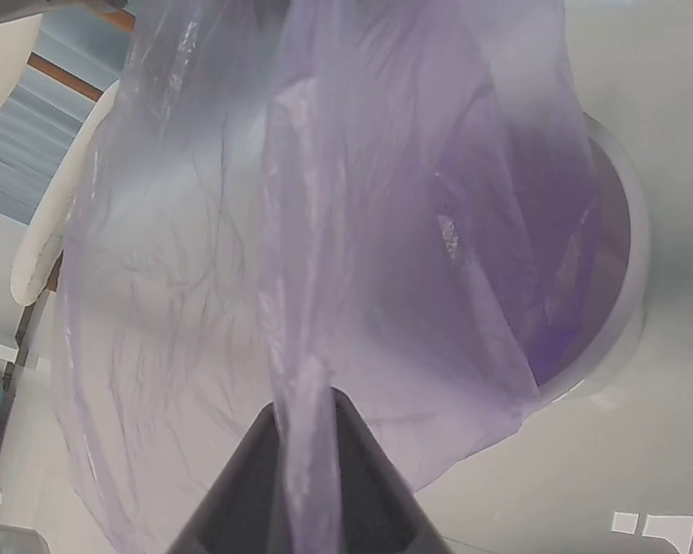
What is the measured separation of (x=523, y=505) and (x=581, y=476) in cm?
6.7

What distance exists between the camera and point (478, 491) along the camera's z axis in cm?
42.4

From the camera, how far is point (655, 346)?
1.143 ft

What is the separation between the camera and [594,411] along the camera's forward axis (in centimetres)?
37.3

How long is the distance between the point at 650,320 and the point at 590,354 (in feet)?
0.822

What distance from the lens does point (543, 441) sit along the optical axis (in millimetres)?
398

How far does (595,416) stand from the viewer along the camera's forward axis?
1.217 ft

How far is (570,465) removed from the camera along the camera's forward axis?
0.371 meters

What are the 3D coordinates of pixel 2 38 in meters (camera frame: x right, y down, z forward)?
(-0.620, -0.401, 0.479)

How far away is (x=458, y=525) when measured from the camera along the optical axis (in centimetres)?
42.4

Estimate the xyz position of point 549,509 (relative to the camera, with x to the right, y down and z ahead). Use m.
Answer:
(0.206, 0.241, 0.368)

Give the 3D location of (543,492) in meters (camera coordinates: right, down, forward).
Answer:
(0.201, 0.227, 0.379)

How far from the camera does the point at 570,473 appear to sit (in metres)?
0.369

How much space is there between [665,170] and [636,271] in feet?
1.003

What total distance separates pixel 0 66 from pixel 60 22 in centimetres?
18.1

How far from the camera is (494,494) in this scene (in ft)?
1.350
